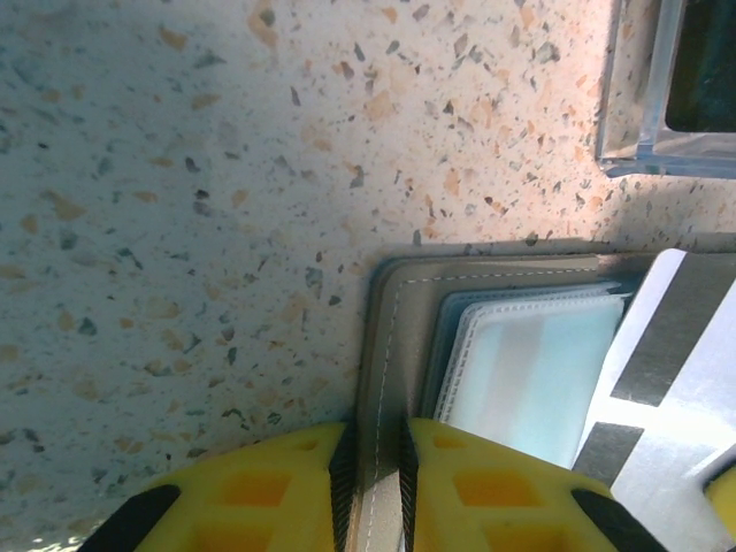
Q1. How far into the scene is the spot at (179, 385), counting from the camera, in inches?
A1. 3

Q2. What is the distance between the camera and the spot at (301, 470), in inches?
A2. 3

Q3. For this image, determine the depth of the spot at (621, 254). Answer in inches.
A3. 4

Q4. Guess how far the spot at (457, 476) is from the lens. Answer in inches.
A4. 3

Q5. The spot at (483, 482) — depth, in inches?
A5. 3

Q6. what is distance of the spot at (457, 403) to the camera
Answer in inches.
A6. 4

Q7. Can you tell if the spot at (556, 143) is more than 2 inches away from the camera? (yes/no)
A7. Yes.

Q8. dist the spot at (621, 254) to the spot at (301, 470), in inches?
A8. 4

